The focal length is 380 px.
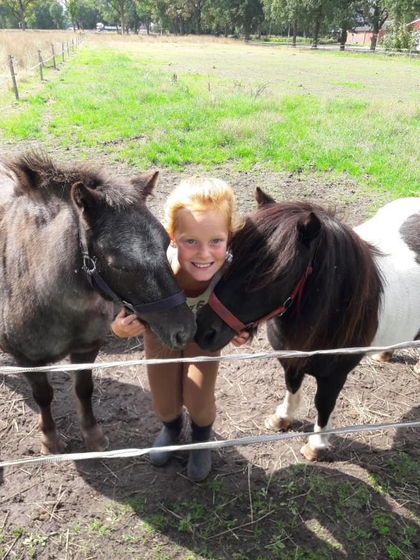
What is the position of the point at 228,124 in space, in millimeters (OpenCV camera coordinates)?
(463, -3870, 9328)

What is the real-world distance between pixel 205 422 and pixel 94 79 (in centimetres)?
1707

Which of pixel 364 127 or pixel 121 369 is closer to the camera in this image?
pixel 121 369

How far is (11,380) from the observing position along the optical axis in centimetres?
317

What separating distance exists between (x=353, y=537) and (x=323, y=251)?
1649mm

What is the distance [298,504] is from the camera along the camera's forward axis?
2314mm

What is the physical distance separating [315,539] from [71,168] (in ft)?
8.08

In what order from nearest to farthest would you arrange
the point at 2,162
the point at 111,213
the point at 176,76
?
the point at 111,213 < the point at 2,162 < the point at 176,76

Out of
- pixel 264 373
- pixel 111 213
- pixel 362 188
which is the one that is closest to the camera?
pixel 111 213

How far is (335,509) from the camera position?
2.29 meters

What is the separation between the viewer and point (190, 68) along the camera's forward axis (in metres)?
22.7

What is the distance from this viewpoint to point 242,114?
10734mm

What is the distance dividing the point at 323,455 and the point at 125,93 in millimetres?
13448

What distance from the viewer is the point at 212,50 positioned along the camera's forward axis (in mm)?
41438

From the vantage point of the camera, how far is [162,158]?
24.8 feet

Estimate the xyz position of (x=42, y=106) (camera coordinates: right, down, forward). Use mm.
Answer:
(-4968, -5124, 11109)

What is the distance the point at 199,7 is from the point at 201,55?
145 ft

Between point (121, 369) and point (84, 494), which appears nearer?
point (84, 494)

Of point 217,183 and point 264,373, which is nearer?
point 217,183

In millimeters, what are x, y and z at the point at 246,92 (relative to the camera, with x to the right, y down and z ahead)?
(1346, -6878, 13773)

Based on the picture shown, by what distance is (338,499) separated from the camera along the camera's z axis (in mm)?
2340

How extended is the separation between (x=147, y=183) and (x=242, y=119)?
8821mm

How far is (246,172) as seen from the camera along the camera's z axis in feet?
23.9
